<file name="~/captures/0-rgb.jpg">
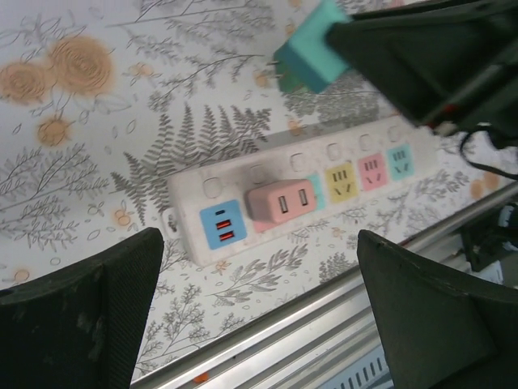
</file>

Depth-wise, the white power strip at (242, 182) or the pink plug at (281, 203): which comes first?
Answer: the pink plug
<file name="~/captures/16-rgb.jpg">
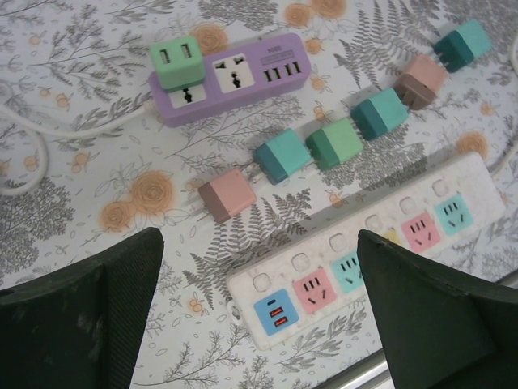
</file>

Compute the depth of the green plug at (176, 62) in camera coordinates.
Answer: around 258 mm
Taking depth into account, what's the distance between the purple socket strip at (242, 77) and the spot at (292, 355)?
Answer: around 287 mm
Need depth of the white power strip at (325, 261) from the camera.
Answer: around 308 mm
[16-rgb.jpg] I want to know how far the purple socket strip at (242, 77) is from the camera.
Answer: around 311 mm
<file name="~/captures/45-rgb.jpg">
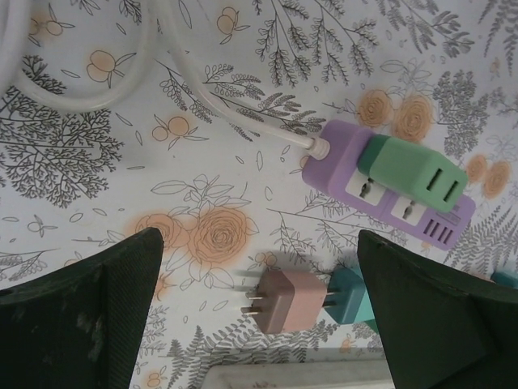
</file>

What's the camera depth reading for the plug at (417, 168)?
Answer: around 164 mm
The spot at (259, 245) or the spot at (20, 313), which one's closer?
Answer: the spot at (20, 313)
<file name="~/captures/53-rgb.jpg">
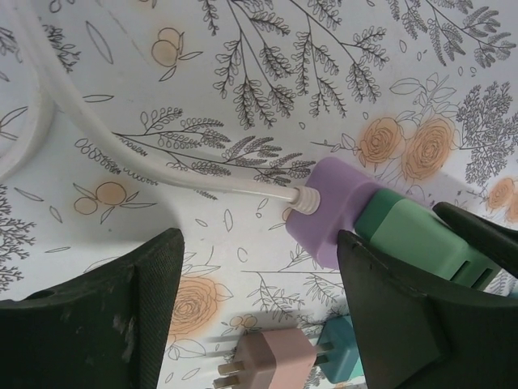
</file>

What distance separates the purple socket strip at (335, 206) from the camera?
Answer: around 149 mm
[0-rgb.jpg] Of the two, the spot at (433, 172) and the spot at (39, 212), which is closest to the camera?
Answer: the spot at (39, 212)
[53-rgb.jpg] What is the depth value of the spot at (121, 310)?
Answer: around 83 mm
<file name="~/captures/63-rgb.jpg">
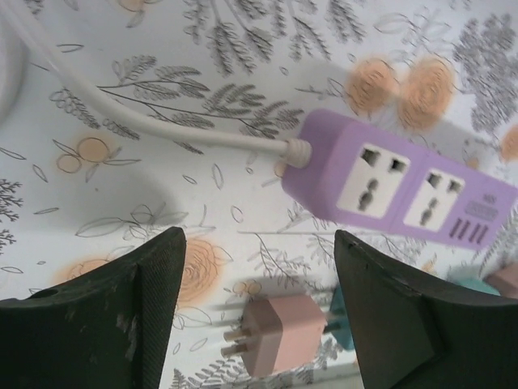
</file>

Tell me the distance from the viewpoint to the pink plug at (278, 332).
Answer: around 179 mm
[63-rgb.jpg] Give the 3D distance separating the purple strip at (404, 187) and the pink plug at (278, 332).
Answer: around 106 mm
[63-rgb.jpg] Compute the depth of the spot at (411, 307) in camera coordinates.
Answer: around 75 mm
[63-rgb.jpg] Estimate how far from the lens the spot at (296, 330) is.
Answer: around 185 mm
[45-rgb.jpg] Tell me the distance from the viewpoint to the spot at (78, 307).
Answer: around 81 mm
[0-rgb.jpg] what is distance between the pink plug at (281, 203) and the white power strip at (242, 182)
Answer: around 50 mm
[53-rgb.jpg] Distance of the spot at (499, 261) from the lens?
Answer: around 105 mm
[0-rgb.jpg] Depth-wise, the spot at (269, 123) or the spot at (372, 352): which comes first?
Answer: the spot at (269, 123)
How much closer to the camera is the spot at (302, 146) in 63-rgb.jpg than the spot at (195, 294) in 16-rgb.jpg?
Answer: 170 mm
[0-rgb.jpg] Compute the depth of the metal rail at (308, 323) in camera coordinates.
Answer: around 331 mm
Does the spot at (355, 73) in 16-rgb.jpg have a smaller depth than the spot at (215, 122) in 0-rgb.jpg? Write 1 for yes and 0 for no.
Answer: 0
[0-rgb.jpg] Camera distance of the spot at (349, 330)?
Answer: around 354 mm
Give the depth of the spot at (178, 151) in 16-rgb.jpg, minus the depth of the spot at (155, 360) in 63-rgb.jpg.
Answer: 220 mm
